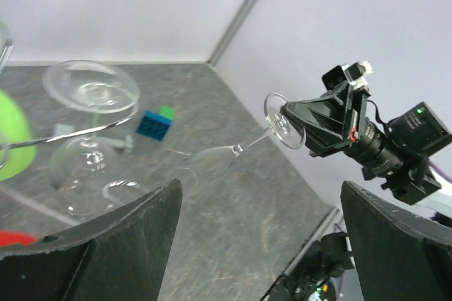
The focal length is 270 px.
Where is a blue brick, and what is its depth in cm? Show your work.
Position in the image: (154, 125)
Opposite edges: (141, 121), (166, 131)
Size in pixels = √((166 - 141)² + (131 - 121)²) = 27 px
True size ≈ 6.0 cm
Distance from the camera = focal length · true size / size in pixels = 270 · 6.0 / 27 = 60.0 cm
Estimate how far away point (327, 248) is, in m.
0.627
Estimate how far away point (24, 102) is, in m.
0.528
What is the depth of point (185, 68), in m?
0.921
